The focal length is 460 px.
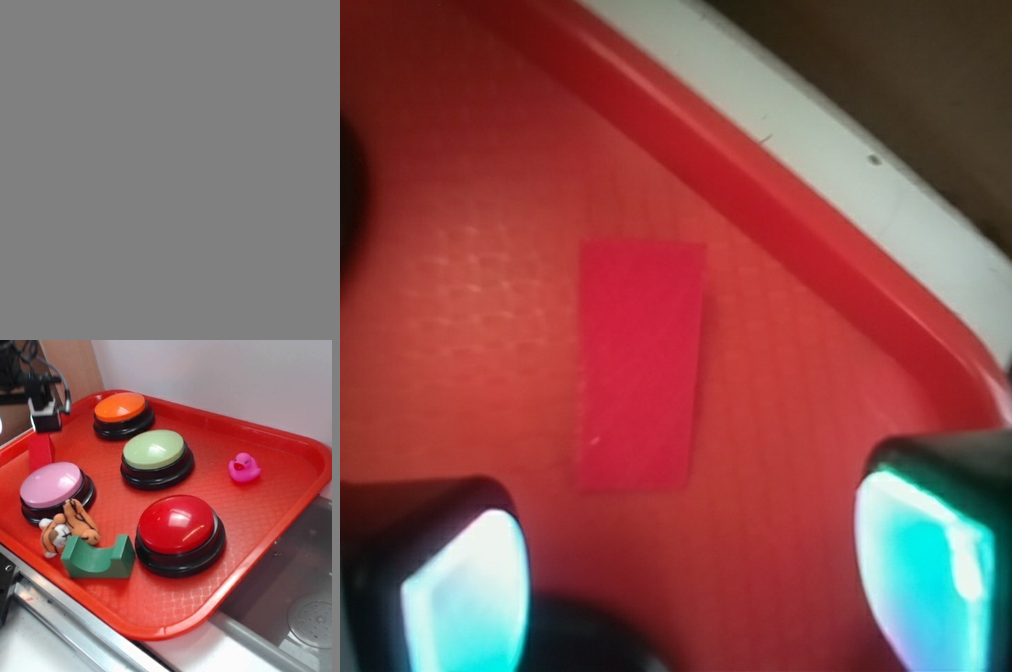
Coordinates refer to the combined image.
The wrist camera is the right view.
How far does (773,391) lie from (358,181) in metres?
0.129

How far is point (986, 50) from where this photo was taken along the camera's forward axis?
0.381 feet

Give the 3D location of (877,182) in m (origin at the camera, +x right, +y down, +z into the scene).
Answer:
(0.067, -0.051, 0.150)

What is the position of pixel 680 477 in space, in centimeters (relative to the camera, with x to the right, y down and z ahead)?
(0.1, 3.8, 12.4)

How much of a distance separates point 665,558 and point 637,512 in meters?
0.014

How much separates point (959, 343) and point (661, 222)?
0.301 feet

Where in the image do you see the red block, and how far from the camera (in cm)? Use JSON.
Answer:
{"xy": [640, 365], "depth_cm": 12.3}

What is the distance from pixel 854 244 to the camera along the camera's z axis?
0.407 feet

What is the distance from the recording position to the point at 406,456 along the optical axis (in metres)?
0.116

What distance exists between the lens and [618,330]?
0.123 m

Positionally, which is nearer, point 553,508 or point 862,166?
point 553,508

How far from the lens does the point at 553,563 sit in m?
0.118

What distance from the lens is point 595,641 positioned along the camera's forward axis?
0.115 m

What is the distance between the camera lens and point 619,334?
4.83 inches

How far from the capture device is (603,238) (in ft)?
0.430

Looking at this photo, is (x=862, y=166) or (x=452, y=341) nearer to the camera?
(x=452, y=341)

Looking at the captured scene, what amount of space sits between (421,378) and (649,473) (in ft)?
0.209
